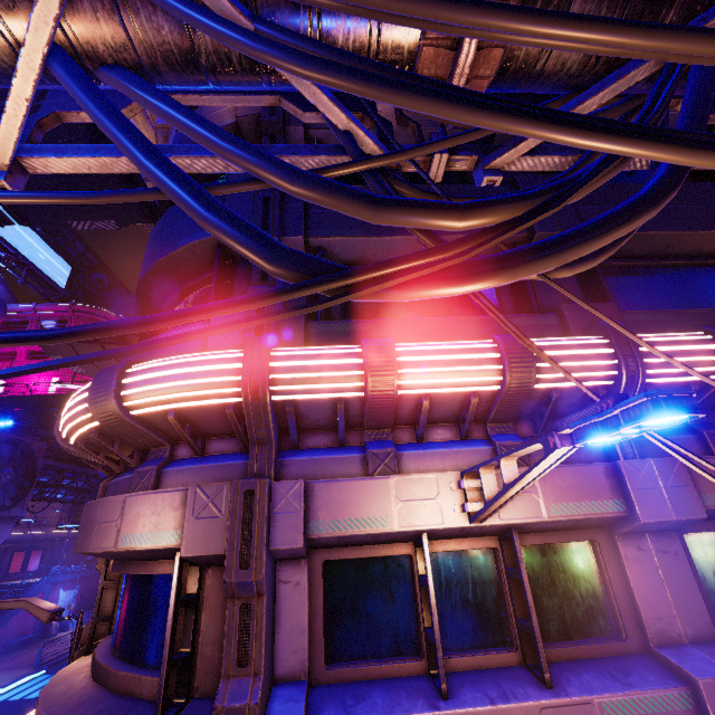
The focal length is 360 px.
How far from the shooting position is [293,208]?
6.37 metres

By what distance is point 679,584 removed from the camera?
4.61 meters

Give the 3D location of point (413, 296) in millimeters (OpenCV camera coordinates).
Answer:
(326, -352, 2066)

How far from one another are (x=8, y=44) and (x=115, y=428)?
416cm

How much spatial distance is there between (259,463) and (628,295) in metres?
7.36

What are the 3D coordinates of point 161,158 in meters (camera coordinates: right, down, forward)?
(-1.29, -1.31, 2.35)

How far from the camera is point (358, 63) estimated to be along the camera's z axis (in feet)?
8.07

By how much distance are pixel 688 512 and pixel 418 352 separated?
389 centimetres

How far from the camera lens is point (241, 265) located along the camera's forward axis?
6234 mm

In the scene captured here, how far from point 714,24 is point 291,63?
336 cm

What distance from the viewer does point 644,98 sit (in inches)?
163

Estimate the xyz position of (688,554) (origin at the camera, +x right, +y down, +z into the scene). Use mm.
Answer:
(4513, 2687, 4871)

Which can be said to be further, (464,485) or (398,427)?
(398,427)

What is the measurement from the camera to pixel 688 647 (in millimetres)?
4266

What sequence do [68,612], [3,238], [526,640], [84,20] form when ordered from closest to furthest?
[84,20]
[526,640]
[68,612]
[3,238]

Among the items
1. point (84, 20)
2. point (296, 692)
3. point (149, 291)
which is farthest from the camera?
point (149, 291)

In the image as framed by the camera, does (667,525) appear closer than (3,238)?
Yes

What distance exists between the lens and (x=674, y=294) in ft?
22.9

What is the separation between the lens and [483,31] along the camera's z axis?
2512mm

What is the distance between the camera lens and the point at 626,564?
468 cm

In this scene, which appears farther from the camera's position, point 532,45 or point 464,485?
point 464,485

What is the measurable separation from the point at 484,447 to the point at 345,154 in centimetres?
418

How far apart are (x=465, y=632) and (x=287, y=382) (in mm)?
3903
